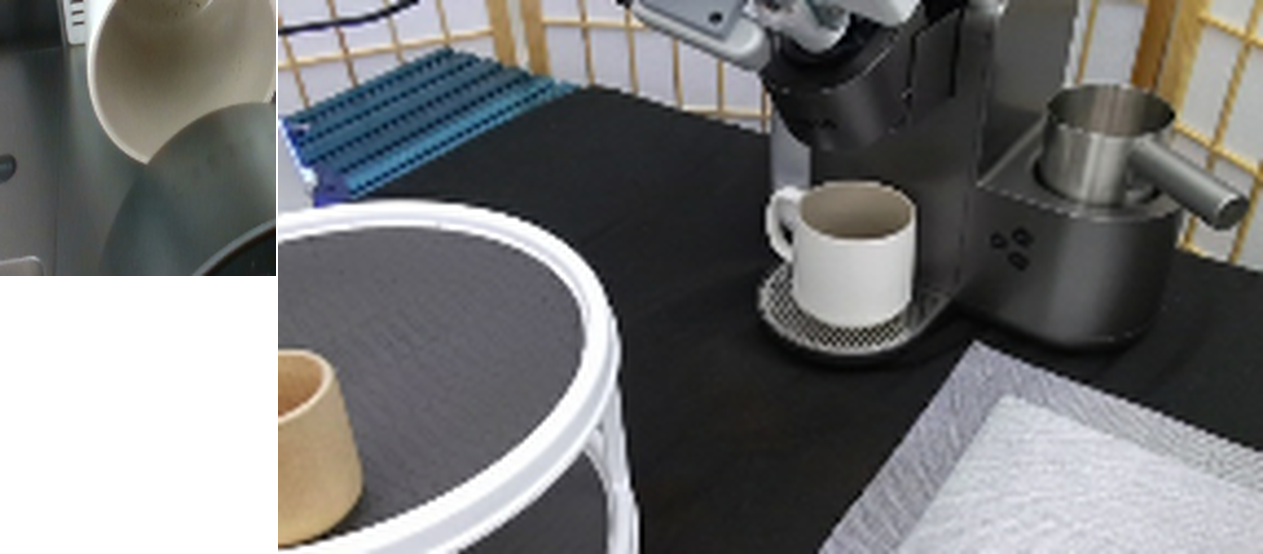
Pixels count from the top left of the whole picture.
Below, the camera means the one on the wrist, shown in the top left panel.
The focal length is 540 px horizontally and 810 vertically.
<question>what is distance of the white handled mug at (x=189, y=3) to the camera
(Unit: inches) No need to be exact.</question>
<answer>That's 13 inches.</answer>
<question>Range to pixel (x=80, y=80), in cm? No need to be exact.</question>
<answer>Roughly 34 centimetres.</answer>
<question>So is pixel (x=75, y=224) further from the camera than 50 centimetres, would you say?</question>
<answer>no</answer>
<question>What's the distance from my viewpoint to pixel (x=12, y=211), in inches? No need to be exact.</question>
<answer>Looks like 11 inches.</answer>
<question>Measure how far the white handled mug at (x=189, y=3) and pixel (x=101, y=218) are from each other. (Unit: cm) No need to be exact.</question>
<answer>Straight line: 11 centimetres.</answer>
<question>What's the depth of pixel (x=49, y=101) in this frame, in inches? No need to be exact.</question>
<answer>Pixel (x=49, y=101) sits about 13 inches away.</answer>
